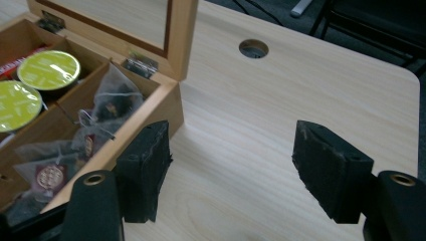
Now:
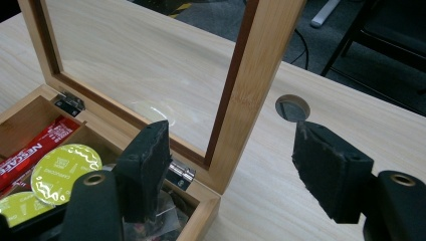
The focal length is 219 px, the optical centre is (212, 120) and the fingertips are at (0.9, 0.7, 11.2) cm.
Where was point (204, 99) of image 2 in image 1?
out of view
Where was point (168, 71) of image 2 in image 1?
out of view
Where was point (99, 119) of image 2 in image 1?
[80, 36]
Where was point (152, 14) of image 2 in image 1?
out of view
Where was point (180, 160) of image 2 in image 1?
[145, 56]
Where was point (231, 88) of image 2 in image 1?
out of view
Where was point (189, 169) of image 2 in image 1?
[153, 64]
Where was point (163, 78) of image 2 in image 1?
out of view
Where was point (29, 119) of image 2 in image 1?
[14, 40]
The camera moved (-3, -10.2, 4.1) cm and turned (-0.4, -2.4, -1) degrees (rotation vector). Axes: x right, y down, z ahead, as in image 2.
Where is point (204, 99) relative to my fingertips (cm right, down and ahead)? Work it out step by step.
In image 1: out of view, so can't triangulate
Estimated depth ≈ 15.3 cm
Right of the camera = (x − centre x) × depth ÷ focal length = (204 − 212) × 15.3 ÷ 219 = -0.6 cm
Down from the camera = (y − centre y) × depth ÷ focal length = (99 − 120) × 15.3 ÷ 219 = -1.5 cm
From the fingertips = (right, down, depth) − fingertips = (-0.6, -1.5, 15.3) − (0.9, 0.7, 11.2) = (-1.5, -2.2, 4.1) cm
Between the fingers? no
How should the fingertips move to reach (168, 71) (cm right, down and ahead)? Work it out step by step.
In image 1: out of view, so can't triangulate
Estimated depth ≈ 15.6 cm
Right of the camera = (x − centre x) × depth ÷ focal length = (168 − 212) × 15.6 ÷ 219 = -3.1 cm
Down from the camera = (y − centre y) × depth ÷ focal length = (71 − 120) × 15.6 ÷ 219 = -3.5 cm
From the fingertips = (right, down, depth) − fingertips = (-3.1, -3.5, 15.6) − (0.9, 0.7, 11.2) = (-4.0, -4.2, 4.4) cm
Between the fingers? no
